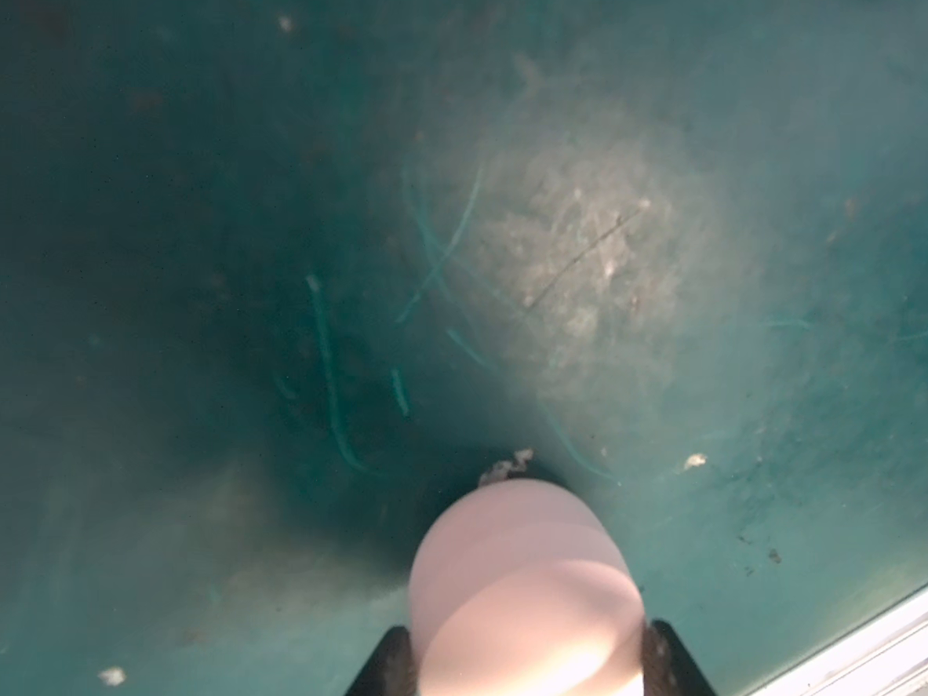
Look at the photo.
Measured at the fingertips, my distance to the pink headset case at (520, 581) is 2.1cm.
